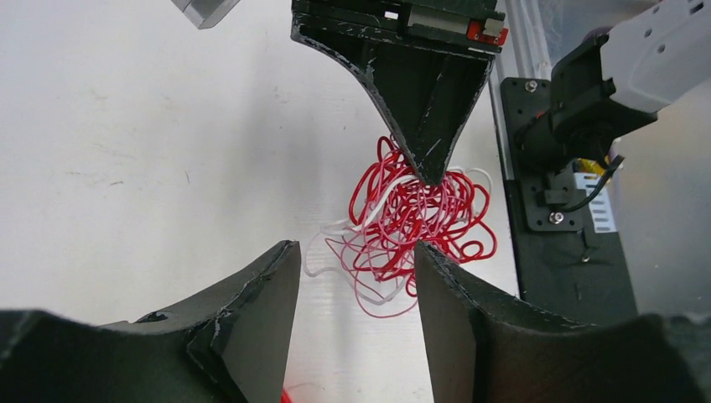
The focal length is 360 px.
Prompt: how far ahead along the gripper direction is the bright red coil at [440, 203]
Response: 7.0 cm

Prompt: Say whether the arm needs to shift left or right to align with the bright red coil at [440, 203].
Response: Right

